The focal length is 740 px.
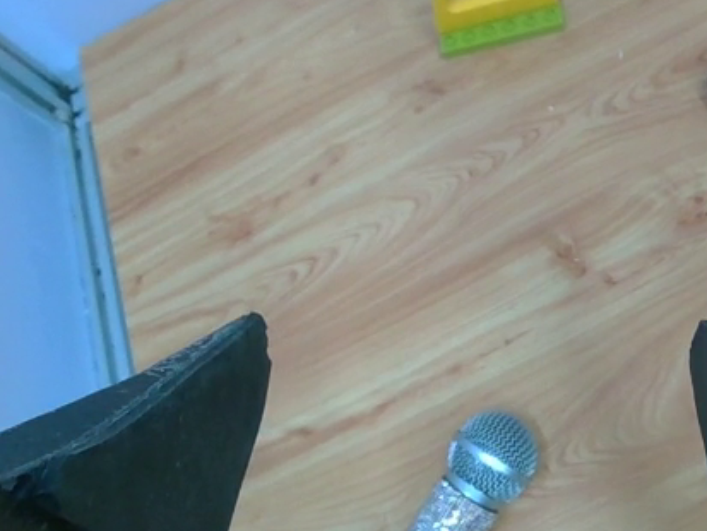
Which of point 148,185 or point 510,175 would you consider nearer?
point 510,175

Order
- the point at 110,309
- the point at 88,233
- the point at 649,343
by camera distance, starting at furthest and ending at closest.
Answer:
the point at 88,233 → the point at 110,309 → the point at 649,343

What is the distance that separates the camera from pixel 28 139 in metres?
0.725

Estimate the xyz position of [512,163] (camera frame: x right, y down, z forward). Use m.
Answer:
(0.113, -0.072, 0.514)

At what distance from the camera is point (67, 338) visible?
64.0cm

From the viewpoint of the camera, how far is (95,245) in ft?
2.222

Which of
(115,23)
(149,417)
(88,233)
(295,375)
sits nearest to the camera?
(149,417)

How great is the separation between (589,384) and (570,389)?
12 millimetres

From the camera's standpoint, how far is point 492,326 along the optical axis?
47.8 centimetres

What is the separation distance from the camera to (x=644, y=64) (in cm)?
49.7

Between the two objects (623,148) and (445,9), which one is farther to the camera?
(445,9)

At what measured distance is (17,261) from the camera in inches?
25.10

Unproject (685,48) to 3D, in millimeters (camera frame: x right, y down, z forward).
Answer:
(234, -153, 488)

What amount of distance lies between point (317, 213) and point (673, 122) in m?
0.266

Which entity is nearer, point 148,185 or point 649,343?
point 649,343

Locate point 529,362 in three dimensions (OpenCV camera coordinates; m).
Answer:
(0.112, 0.061, 0.459)

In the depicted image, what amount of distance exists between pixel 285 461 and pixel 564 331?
7.99 inches

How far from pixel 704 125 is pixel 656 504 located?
9.70 inches

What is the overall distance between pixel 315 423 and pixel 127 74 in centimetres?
39.0

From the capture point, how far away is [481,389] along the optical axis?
46.6cm

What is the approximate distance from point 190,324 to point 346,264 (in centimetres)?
12.8

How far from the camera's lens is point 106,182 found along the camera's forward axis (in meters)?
0.672

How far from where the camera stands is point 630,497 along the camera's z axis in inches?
15.96
